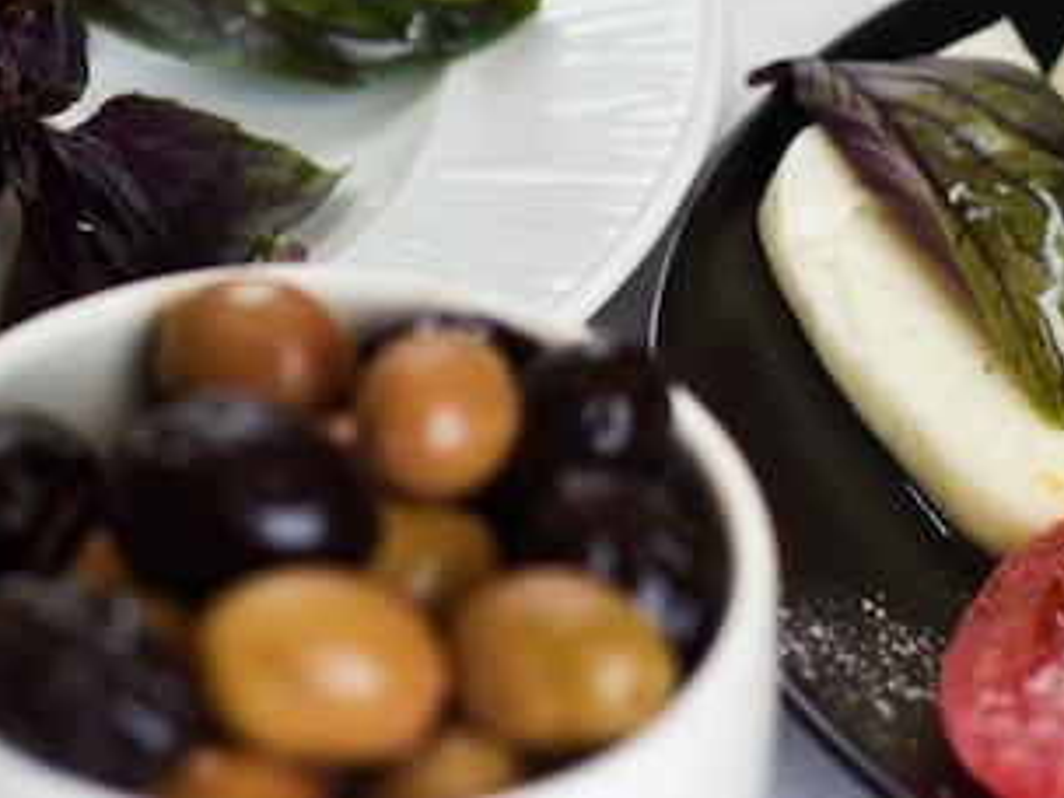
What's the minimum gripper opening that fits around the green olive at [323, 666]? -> about 18 millimetres
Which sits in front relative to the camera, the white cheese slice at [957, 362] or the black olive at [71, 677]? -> the black olive
